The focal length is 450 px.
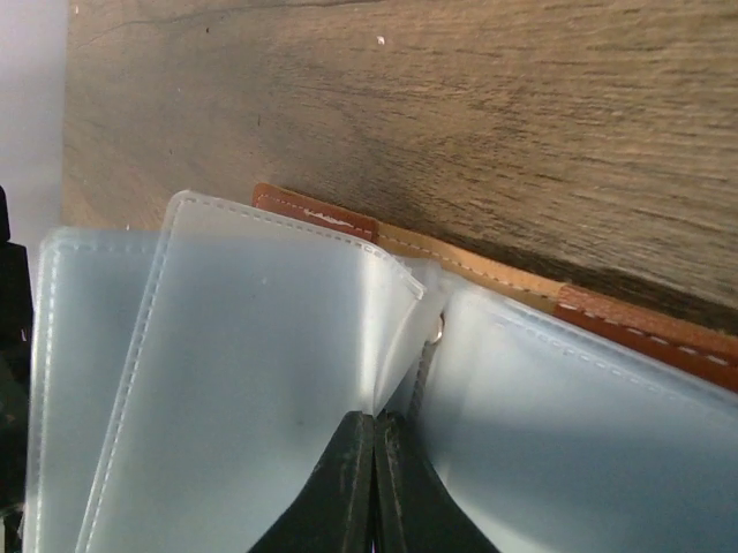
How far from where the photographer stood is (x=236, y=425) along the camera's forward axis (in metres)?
0.120

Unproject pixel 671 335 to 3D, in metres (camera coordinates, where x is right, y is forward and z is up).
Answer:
(0.041, 0.059, -0.008)

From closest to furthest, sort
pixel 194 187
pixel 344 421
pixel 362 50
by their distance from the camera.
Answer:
pixel 344 421, pixel 362 50, pixel 194 187

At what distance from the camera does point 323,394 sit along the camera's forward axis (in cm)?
10.6

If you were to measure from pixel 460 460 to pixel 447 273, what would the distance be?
34 millimetres

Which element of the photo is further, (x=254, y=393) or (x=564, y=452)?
(x=254, y=393)

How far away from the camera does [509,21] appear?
78mm

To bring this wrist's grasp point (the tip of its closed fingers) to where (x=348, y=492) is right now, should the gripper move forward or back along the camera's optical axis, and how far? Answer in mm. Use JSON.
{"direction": "back", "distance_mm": 33}

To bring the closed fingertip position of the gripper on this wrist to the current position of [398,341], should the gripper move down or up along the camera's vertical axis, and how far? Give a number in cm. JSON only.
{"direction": "up", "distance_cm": 2.1}

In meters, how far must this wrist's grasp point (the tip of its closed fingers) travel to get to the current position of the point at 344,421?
0.013

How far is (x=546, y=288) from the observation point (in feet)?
0.238

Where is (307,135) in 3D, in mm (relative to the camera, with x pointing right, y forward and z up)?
(-17, 126, 39)

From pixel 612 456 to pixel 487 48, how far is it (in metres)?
0.071

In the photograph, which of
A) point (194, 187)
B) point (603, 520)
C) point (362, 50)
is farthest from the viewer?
point (194, 187)

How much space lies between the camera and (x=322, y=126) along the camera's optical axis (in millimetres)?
120

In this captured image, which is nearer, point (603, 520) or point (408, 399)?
point (603, 520)

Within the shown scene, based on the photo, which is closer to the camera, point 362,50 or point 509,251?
point 509,251

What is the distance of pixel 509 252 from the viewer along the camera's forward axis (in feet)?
0.259

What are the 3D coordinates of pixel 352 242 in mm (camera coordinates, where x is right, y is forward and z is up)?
(-3, 101, 8)

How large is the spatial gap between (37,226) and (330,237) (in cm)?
57.4

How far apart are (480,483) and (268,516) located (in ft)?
0.220

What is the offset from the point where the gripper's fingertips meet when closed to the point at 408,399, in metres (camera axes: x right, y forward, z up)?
(0.007, -0.004, 0.010)

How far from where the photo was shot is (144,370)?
125mm

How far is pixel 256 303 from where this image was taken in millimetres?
116

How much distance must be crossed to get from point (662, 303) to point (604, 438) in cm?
2.1

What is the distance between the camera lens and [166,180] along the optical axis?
217 mm

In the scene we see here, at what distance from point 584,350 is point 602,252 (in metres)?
0.015
